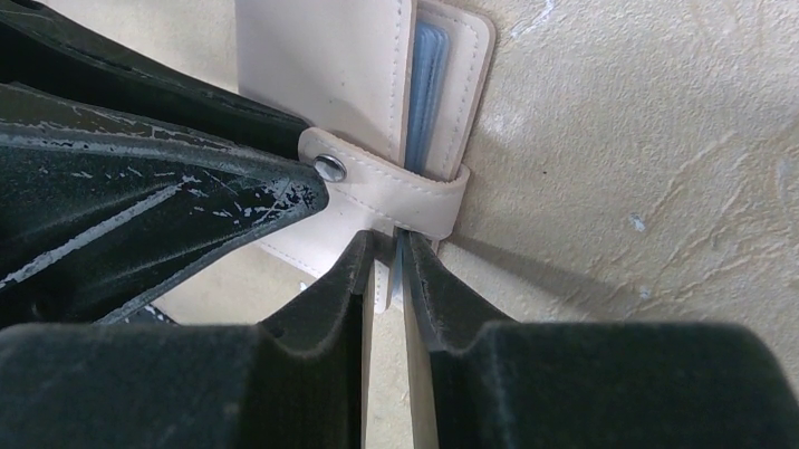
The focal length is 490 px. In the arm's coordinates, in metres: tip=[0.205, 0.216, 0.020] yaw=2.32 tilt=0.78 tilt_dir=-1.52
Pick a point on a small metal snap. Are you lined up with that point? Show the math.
Small metal snap: pixel (329, 166)
Where the gripper would land if it went straight down: (387, 238)
Offset right in the picture ≈ -0.013 m
Offset up in the picture ≈ 0.023 m
Picture right, in the arm's axes = (cos(yaw), sin(yaw)) = (cos(2.32), sin(2.32)) = (-0.681, 0.732)
Picture up, in the arm's axes = (-sin(yaw), cos(yaw)) = (-0.732, -0.681)
Move = offset right * picture right + offset up * picture up = -0.013 * (-0.681, 0.732) + 0.023 * (-0.732, -0.681) = (-0.008, -0.025) m
New position = tip + move = (0.205, 0.216) + (-0.008, -0.025) = (0.197, 0.191) m
Length of the move = sqrt((-0.008)^2 + (-0.025)^2) = 0.026 m
Lined up (within 0.02 m)? 0.026 >= 0.02, so no
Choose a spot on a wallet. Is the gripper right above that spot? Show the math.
Wallet: pixel (362, 57)
Where the gripper would land if it went straight down: (387, 238)
Offset right in the picture ≈ -0.004 m
Offset up in the picture ≈ 0.054 m
Picture right, in the arm's axes = (cos(yaw), sin(yaw)) = (cos(2.32), sin(2.32)) = (-0.681, 0.732)
Picture up, in the arm's axes = (-sin(yaw), cos(yaw)) = (-0.732, -0.681)
Move = offset right * picture right + offset up * picture up = -0.004 * (-0.681, 0.732) + 0.054 * (-0.732, -0.681) = (-0.037, -0.040) m
New position = tip + move = (0.205, 0.216) + (-0.037, -0.040) = (0.168, 0.176) m
Length of the move = sqrt((-0.037)^2 + (-0.040)^2) = 0.054 m
Lined up (within 0.02 m)? 0.054 >= 0.02, so no
